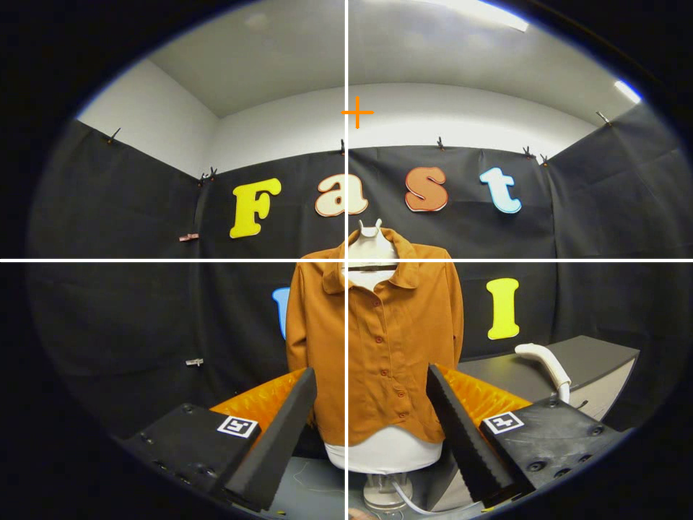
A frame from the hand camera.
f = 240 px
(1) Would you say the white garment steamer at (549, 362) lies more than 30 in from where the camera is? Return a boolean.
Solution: false
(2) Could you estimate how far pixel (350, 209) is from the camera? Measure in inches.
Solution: approx. 41.2 in
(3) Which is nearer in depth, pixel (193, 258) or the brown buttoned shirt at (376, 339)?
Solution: the brown buttoned shirt at (376, 339)
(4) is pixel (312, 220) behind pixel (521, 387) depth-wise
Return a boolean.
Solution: true
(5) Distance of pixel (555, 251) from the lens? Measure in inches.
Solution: approx. 35.9 in
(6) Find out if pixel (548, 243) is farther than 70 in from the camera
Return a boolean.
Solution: false
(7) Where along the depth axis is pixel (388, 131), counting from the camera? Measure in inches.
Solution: approx. 46.2 in
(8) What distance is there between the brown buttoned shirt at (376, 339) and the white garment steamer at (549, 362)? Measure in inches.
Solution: approx. 17.7 in
